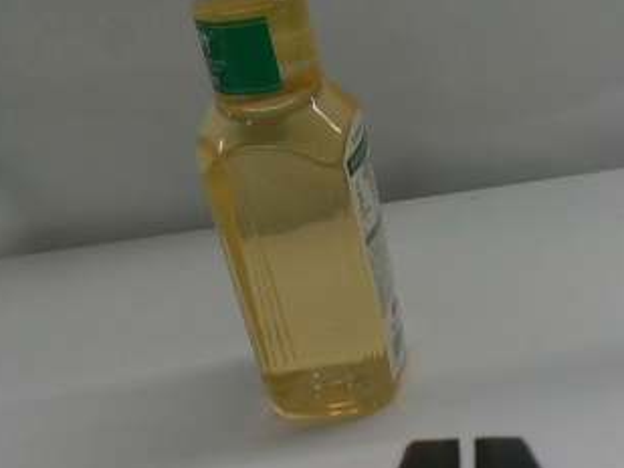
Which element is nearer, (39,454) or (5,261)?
(39,454)

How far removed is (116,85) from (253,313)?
0.244 m

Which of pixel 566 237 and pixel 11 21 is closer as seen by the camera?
pixel 566 237

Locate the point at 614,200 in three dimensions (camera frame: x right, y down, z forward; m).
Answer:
(0.178, -0.020, 0.523)

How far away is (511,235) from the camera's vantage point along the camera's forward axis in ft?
1.666

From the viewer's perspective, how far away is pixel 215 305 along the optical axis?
502mm

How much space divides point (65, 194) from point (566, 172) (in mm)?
320

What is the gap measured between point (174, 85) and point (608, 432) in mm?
334

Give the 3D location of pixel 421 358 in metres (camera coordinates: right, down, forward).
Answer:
(0.051, 0.058, 0.421)

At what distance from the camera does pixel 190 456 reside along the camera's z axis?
0.392 metres

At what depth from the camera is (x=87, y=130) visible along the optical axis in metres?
0.574

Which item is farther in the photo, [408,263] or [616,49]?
[616,49]

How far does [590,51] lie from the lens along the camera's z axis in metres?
0.550

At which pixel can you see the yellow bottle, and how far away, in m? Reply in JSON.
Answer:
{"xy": [297, 202], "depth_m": 0.333}

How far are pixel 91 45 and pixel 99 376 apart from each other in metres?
0.199

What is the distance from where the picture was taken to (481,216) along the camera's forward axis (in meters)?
0.535

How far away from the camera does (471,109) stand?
0.567m

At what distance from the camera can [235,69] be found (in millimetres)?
315
